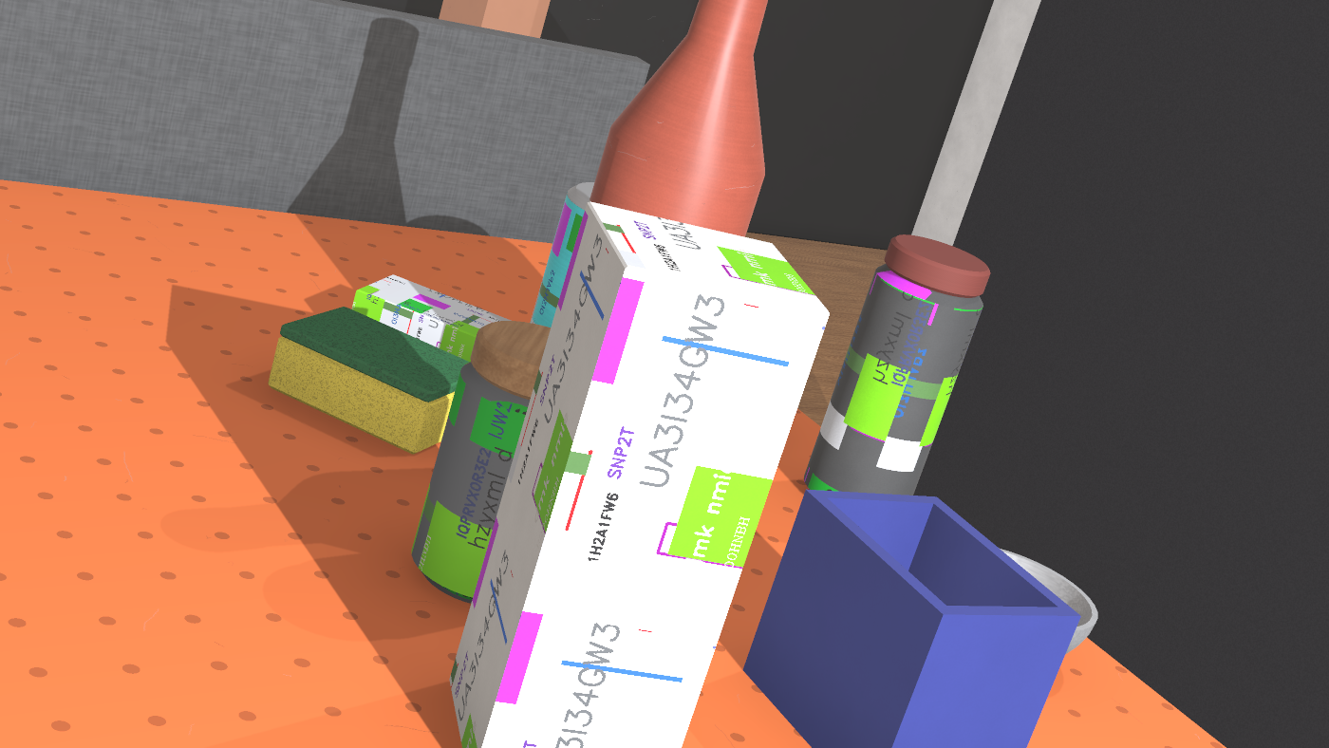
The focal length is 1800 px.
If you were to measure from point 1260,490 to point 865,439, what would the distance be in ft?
1.446

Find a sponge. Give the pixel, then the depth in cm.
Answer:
(367, 376), 89.5 cm

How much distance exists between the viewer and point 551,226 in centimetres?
133.3

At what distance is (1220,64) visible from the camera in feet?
4.335

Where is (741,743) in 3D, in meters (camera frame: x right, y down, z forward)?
(0.031, 0.149, 0.724)

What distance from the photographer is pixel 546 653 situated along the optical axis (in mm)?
624

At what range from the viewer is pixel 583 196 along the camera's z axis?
1.019 metres

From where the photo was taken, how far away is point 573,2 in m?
3.981

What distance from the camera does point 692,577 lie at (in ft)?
2.050

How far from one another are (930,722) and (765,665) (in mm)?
93

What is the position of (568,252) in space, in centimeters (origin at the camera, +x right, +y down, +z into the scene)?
(-5.5, -6.9, 102.2)

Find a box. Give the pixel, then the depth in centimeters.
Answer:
(634, 486), 60.6 centimeters

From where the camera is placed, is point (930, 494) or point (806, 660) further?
point (930, 494)

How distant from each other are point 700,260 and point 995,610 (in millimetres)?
194

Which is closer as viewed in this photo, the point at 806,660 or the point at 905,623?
the point at 905,623

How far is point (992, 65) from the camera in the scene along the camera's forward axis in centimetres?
417.9

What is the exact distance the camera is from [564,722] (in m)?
0.637

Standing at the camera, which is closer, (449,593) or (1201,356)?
(449,593)
